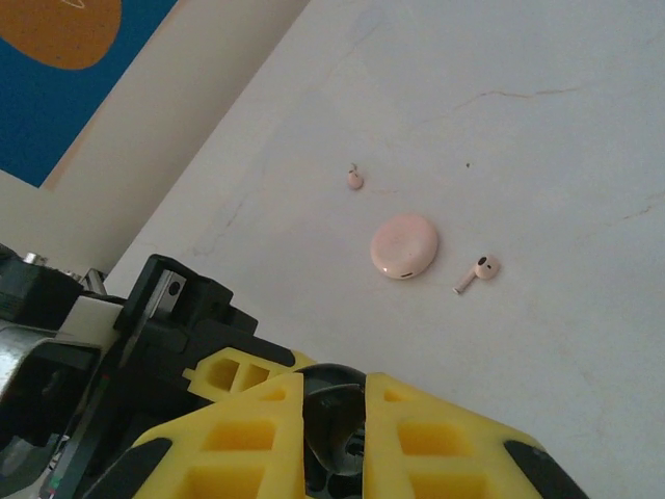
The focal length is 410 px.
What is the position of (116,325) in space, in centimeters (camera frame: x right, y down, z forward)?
(-8.3, 3.0, 15.9)

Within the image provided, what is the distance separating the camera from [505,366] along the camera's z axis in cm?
22.8

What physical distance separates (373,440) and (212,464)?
2.5 cm

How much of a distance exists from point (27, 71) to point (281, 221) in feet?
1.33

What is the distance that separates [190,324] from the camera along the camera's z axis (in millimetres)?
177

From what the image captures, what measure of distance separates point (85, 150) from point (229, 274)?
0.34 m

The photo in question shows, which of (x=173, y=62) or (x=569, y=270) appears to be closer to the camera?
(x=569, y=270)

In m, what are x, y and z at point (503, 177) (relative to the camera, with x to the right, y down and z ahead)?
(0.120, -0.050, 0.283)

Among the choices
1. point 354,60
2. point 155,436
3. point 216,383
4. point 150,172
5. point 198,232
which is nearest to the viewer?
point 155,436

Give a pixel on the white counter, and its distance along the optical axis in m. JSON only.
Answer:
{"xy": [540, 125], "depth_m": 0.284}

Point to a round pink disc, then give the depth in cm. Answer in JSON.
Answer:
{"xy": [404, 246], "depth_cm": 28.3}

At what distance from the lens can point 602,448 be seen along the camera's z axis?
18.7 cm

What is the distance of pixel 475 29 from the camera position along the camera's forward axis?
369mm

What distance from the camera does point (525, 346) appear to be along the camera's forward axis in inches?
8.90

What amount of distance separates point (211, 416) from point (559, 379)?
0.20 m

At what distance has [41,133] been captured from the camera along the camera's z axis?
21.62 inches

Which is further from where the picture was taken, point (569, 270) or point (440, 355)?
point (440, 355)

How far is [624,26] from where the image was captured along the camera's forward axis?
0.28m

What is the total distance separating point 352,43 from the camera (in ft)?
1.61
